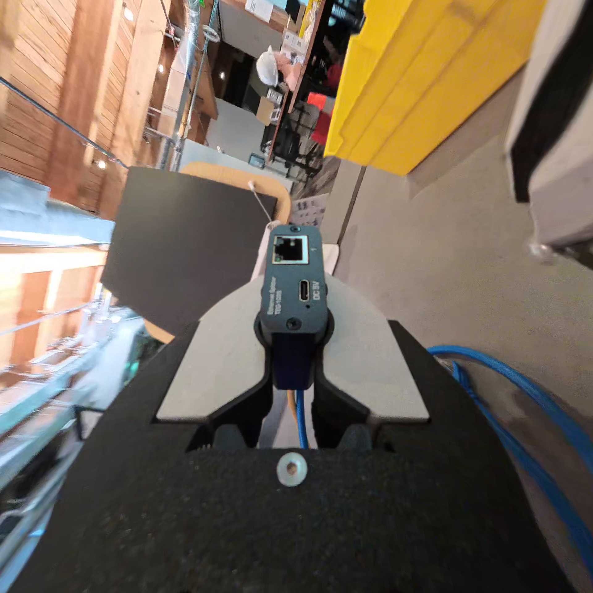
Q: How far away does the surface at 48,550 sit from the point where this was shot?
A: The depth is 4.2 cm.
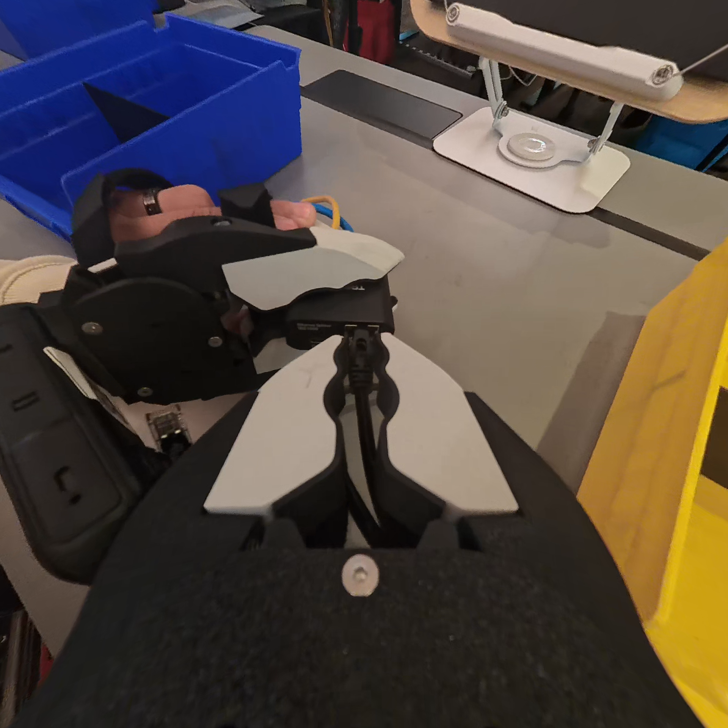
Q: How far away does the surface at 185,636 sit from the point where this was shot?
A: The depth is 4.3 cm.
